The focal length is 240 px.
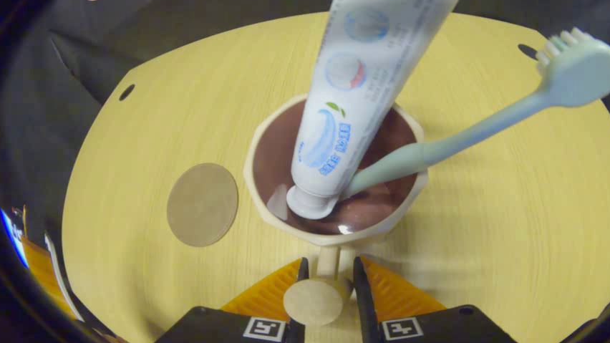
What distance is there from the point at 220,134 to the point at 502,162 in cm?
31.0

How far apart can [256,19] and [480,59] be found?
0.425 meters

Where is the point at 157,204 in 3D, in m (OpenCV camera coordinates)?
(-0.186, 0.048, 0.242)

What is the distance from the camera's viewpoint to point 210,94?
30.2cm

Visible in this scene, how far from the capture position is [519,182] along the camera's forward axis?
149 mm

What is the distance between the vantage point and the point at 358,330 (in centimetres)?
14.2

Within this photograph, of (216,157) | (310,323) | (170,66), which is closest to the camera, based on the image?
(310,323)

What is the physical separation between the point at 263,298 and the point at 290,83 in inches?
10.25

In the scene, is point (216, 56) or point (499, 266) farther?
point (216, 56)

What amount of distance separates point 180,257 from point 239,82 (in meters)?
0.265

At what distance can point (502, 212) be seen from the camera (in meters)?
0.145

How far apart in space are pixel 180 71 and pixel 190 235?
36.3 cm

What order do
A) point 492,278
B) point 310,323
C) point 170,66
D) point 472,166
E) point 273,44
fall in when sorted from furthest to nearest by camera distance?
point 170,66 → point 273,44 → point 472,166 → point 492,278 → point 310,323

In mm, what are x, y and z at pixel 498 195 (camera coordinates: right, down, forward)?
(174, 28, 153)

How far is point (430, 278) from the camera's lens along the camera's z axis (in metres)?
0.146

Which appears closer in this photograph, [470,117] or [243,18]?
[470,117]

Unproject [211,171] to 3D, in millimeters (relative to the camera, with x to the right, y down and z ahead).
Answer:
(-103, 1, 238)

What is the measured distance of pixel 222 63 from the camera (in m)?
0.337

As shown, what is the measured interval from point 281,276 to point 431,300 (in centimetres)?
8.0

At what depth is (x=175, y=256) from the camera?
20.7 cm

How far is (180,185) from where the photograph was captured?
0.242 meters

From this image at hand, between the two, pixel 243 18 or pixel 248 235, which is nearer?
pixel 248 235

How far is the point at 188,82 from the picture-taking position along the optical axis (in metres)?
0.339
